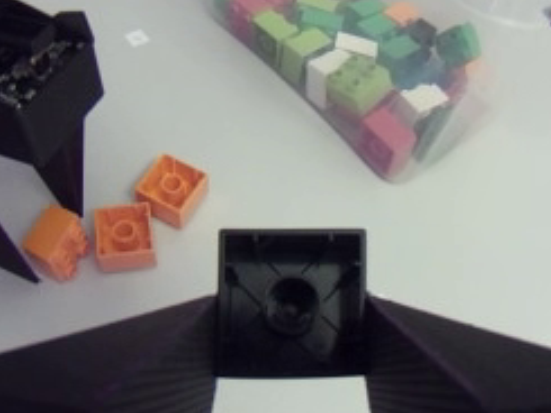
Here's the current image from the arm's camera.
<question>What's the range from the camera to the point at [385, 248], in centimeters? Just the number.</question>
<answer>31.1</answer>
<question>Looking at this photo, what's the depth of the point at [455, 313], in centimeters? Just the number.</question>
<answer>29.0</answer>
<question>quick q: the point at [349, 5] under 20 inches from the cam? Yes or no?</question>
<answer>yes</answer>
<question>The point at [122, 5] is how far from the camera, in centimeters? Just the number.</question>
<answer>41.5</answer>
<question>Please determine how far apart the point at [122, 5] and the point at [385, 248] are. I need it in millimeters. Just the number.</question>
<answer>307</answer>
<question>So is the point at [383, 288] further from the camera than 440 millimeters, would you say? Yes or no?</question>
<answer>no</answer>
